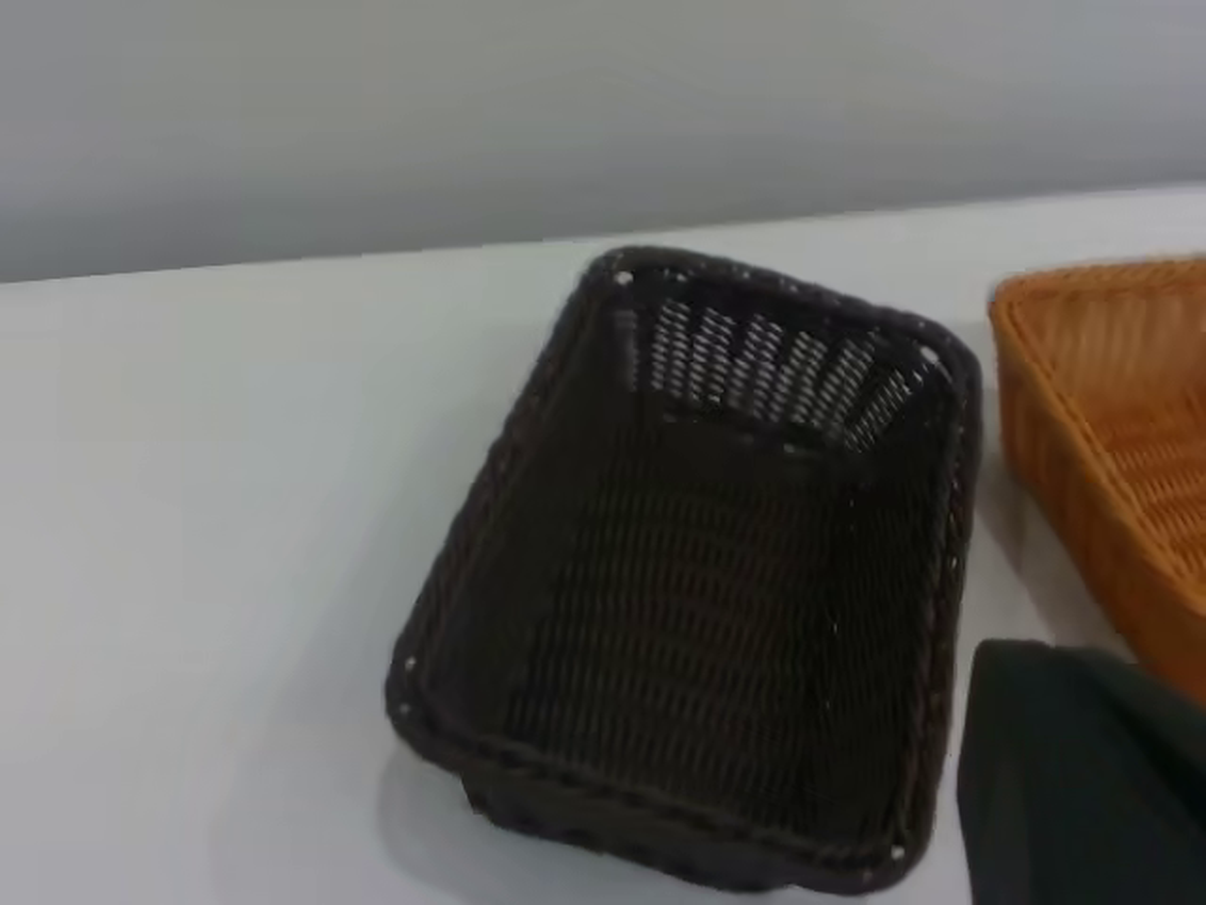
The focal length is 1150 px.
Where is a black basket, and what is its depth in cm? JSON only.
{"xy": [698, 566], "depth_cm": 57.9}
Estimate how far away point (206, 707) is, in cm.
51.5
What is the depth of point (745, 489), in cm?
61.7
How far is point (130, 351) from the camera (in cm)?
65.8
